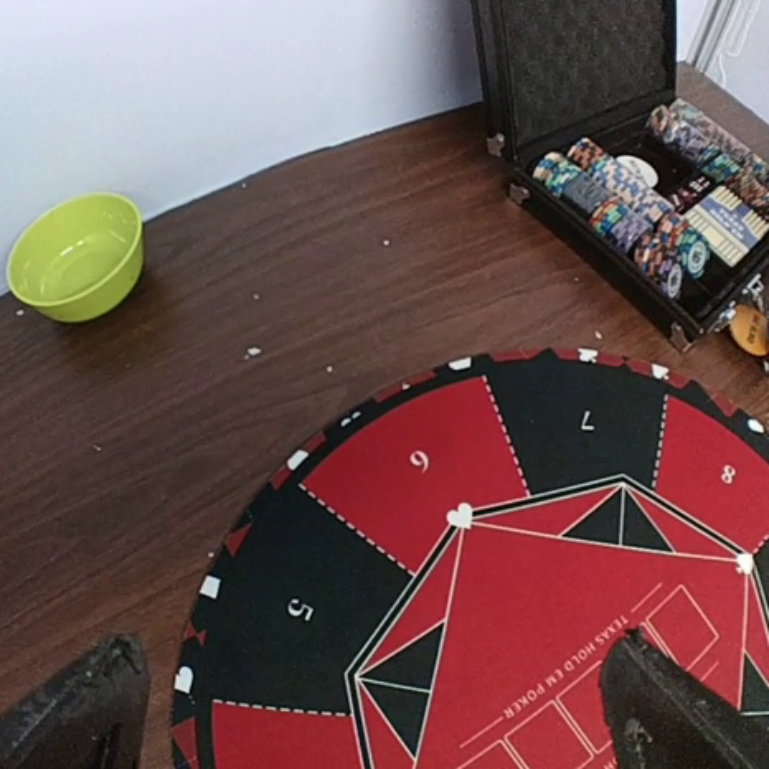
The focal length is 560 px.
In the hand cam, gripper up or down to aim squarely at the yellow-green bowl seen at (76, 261)?
up
How far does the hand have to reach forward to get level with the yellow-green bowl seen at (76, 261)?
roughly 34.0cm
So is the yellow-green bowl seen at (76, 261) left of the fingers, or right of them?
left
